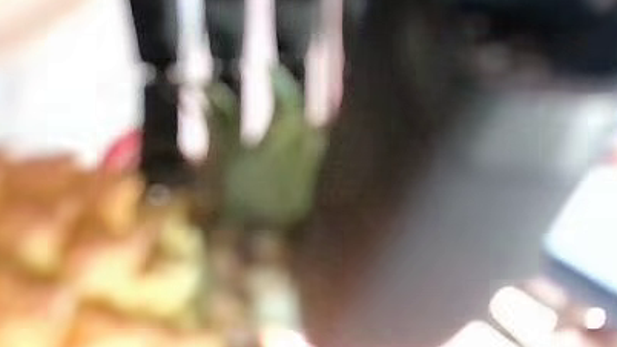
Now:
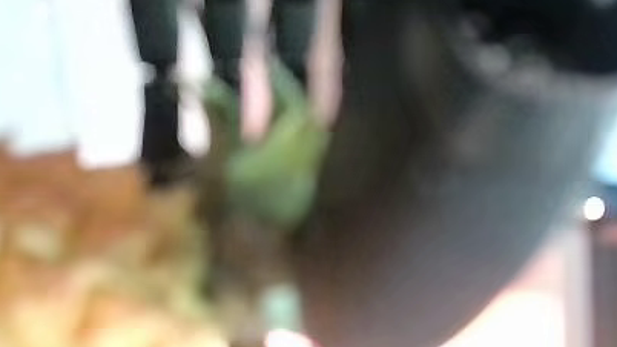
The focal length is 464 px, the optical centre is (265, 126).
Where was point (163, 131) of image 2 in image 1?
on the gripper
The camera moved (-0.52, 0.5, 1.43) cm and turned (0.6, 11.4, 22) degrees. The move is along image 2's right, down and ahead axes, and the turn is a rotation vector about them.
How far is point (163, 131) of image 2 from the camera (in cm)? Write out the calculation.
In image 1: it moves with the camera, so can't triangulate
Depth by eye ~ 12.2 cm
